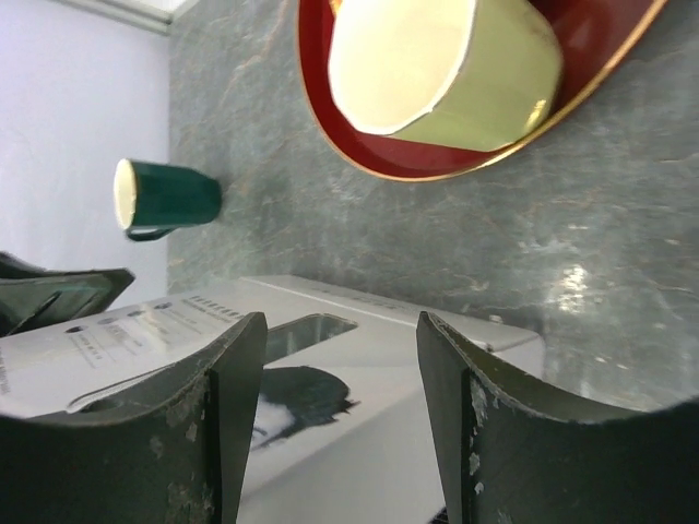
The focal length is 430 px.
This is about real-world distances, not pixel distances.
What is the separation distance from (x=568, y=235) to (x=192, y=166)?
54.0cm

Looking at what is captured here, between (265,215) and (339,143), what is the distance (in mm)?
163

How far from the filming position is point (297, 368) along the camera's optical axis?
205 mm

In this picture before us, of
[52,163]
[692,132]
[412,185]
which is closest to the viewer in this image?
[692,132]

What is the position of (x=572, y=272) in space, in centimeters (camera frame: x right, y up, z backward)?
(12.9, -0.5, -24.2)

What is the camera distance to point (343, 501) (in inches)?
5.96

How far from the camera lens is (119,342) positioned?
0.836 ft

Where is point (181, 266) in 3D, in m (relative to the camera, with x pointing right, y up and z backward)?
(-0.261, -0.006, -0.672)

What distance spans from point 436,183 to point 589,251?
0.374ft

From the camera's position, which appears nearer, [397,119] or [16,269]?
[397,119]

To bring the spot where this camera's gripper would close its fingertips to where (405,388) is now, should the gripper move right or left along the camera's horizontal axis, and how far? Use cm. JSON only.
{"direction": "right", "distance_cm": 2.7}

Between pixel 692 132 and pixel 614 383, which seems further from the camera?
pixel 614 383

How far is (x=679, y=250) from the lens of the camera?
8.07 inches

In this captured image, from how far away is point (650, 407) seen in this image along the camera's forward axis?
0.22 metres

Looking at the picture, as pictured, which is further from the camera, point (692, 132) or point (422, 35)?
point (692, 132)

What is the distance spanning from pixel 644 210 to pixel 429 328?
160 mm

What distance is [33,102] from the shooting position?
625mm

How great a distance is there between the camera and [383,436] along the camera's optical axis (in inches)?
6.51

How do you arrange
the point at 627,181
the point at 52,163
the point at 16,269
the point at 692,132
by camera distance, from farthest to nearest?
the point at 52,163 > the point at 16,269 > the point at 627,181 > the point at 692,132

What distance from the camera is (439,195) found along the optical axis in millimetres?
308

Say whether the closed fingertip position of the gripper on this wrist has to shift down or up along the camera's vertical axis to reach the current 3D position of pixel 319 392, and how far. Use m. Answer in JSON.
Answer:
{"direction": "down", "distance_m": 0.035}

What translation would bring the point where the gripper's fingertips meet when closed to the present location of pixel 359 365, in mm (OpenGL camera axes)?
(8, -29, -59)

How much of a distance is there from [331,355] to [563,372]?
0.452ft

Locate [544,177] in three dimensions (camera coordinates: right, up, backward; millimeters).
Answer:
(117, 51, -252)

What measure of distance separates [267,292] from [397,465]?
21.8 centimetres

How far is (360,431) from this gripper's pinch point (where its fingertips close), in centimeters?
4.3

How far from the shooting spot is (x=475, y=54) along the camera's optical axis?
162 mm
